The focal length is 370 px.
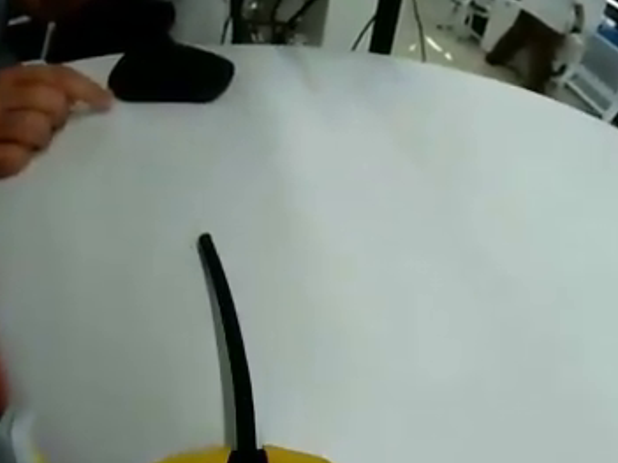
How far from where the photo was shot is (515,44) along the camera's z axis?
2721 millimetres

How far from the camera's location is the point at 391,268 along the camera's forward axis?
0.19m

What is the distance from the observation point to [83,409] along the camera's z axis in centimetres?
11.0

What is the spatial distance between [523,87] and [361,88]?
134.08 inches

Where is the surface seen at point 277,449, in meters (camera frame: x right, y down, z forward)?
(-0.007, 0.064, 0.096)

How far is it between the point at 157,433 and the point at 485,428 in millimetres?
141

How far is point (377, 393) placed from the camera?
5.60 inches

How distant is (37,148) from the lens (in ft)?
0.62

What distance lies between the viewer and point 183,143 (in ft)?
0.73

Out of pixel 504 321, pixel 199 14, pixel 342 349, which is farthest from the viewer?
pixel 199 14

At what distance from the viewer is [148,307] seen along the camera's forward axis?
0.15 metres

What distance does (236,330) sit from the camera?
0.14m

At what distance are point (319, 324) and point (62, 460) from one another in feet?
0.39

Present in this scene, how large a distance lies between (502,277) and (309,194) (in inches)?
4.98

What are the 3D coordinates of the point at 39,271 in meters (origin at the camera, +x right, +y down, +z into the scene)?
(-0.128, 0.017, 0.143)

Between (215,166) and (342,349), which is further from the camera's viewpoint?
(215,166)

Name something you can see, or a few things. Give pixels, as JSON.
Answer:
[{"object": "black cable", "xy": [236, 345]}]

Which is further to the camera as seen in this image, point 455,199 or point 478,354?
point 455,199
